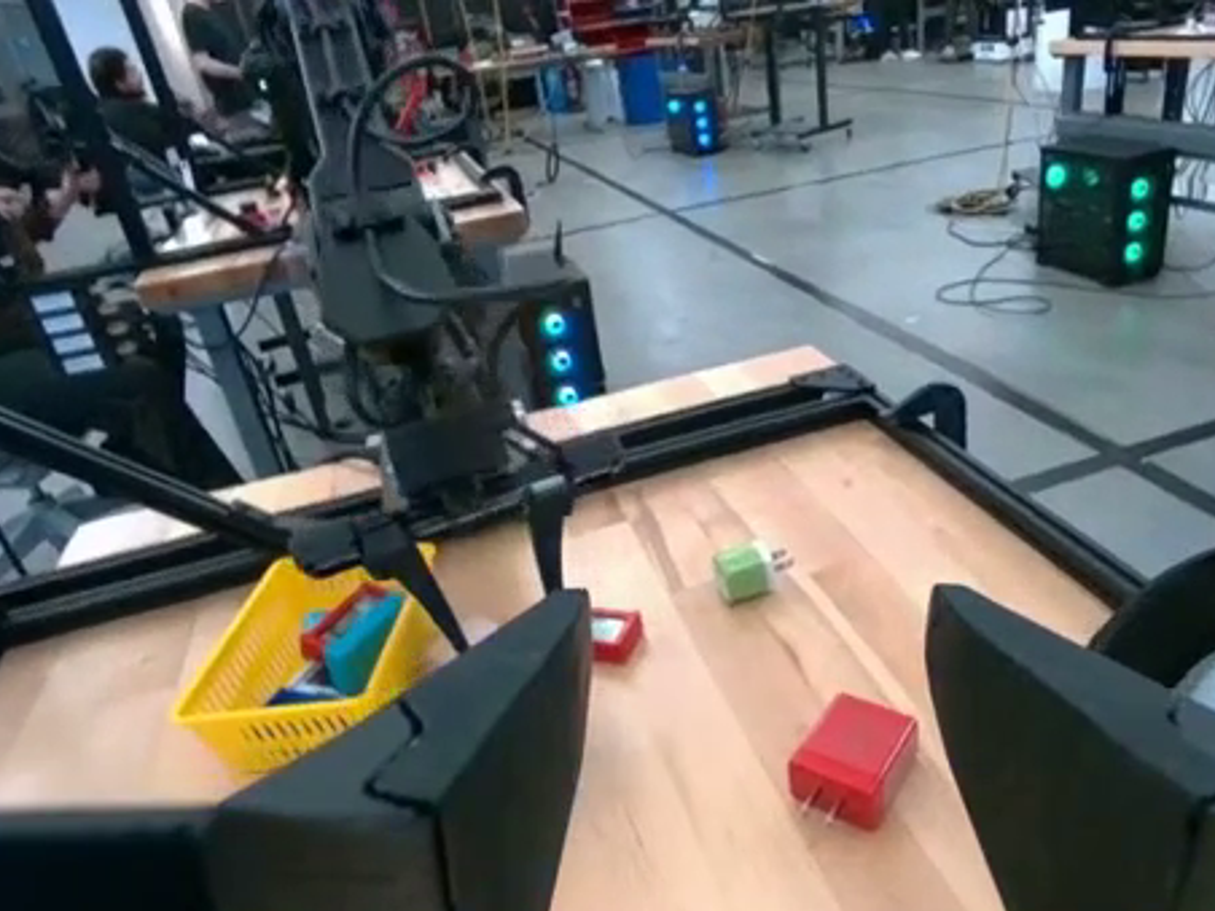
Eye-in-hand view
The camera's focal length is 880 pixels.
- Tell me how wide the red block at (848, 764) is.
- 1.9 inches
- What is the true 3D distance from the red block at (848, 764) to the yellow tray at (256, 737)?
- 12.5 inches
- What depth does the camera see the yellow tray at?
- 18.7 inches
